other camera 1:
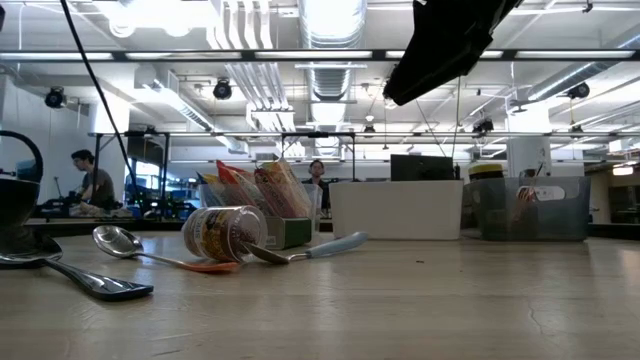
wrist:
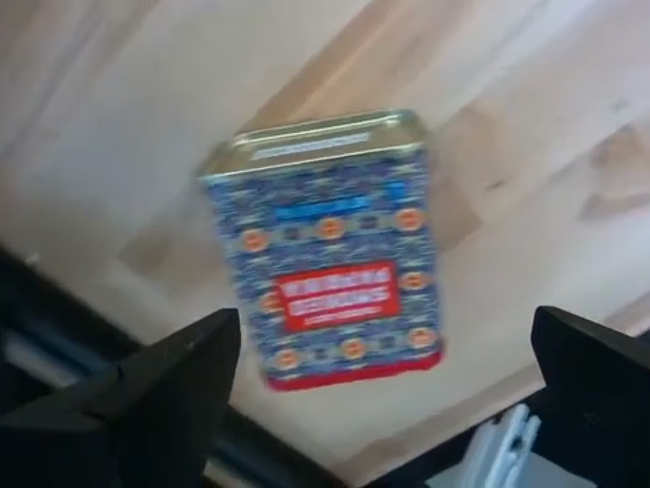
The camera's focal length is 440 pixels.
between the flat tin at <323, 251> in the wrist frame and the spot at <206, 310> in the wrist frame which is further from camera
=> the spot at <206, 310> in the wrist frame
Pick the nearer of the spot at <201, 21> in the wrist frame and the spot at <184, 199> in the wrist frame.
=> the spot at <201, 21> in the wrist frame
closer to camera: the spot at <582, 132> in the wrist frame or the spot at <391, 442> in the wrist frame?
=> the spot at <582, 132> in the wrist frame
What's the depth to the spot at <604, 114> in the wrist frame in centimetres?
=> approximately 15 centimeters
